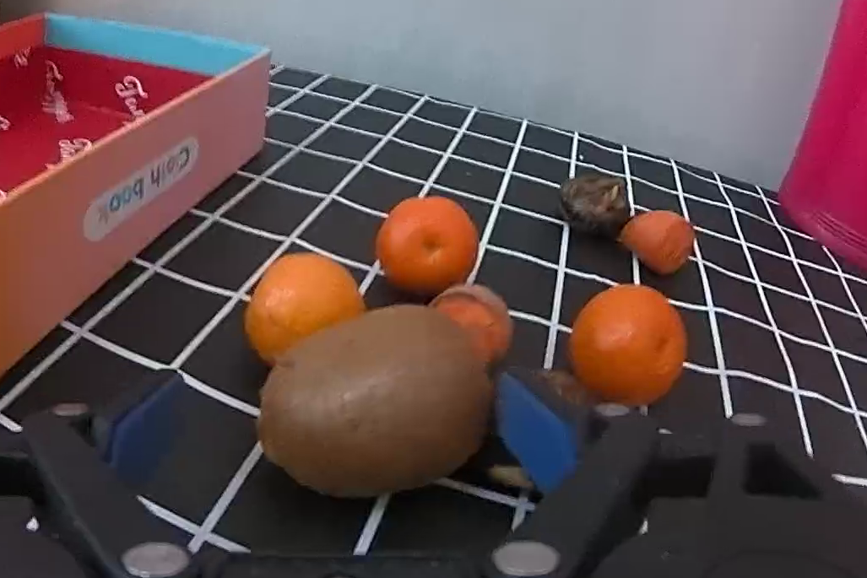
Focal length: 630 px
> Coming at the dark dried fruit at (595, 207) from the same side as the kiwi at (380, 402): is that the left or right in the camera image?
left
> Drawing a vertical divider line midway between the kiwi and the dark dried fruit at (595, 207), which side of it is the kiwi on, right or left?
left
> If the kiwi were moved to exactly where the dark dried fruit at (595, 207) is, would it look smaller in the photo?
yes
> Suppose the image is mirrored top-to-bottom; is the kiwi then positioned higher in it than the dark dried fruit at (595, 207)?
yes
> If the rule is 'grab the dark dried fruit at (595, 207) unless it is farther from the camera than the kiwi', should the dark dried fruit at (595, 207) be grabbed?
no
